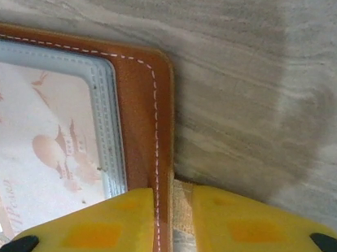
does the gripper's pointing line pass within 2 centimetres of the card holder near x=142, y=97 Answer: No.
